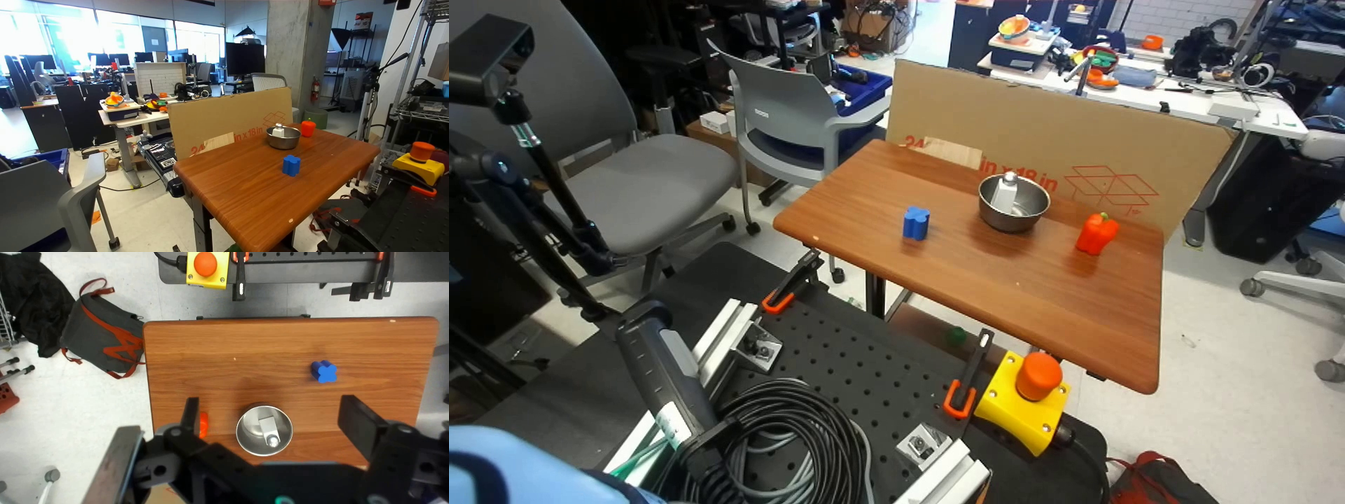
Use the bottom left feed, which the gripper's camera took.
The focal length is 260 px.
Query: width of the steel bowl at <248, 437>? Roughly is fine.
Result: approx. 121 millimetres
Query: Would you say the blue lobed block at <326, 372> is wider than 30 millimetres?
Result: yes
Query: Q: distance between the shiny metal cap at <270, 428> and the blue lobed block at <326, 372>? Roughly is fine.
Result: approx. 165 millimetres
